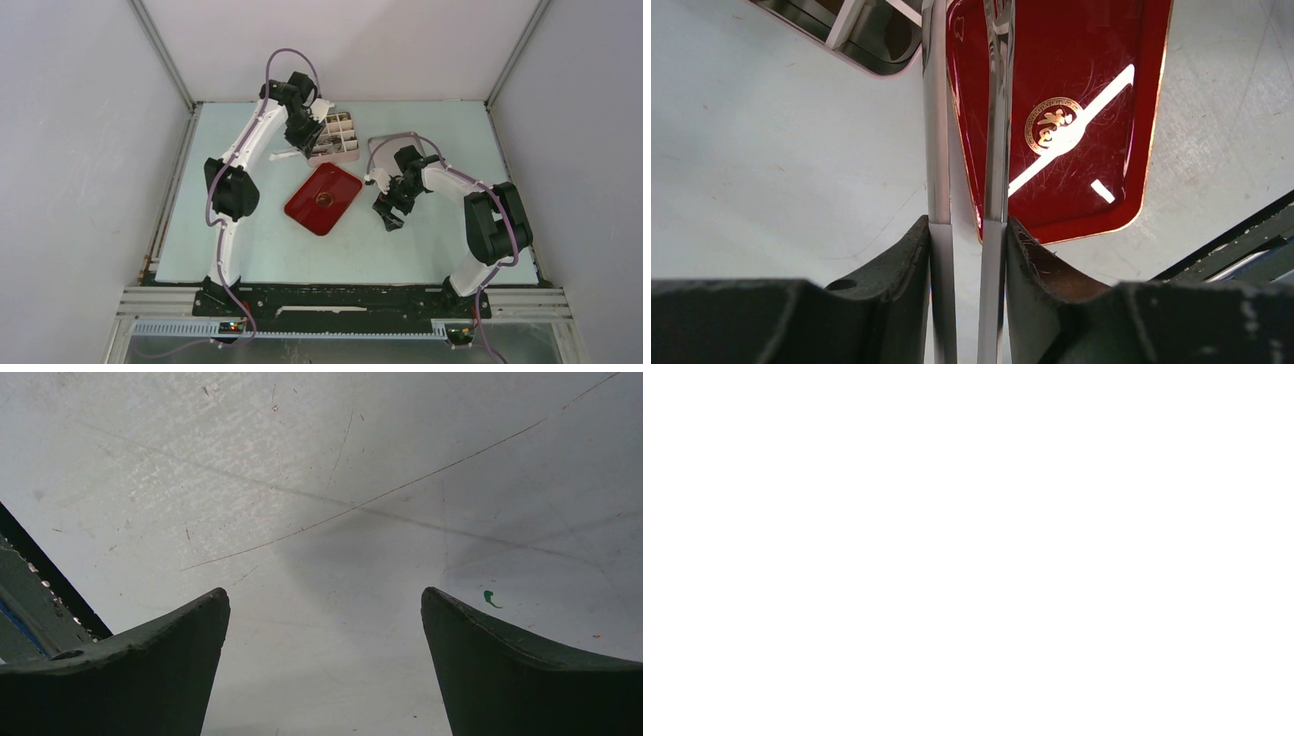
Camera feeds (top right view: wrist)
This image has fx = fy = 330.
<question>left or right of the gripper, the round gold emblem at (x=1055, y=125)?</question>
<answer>right</answer>
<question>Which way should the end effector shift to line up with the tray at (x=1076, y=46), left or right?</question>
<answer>right</answer>
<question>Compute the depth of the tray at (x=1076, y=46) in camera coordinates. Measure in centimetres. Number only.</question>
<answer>25.7</answer>
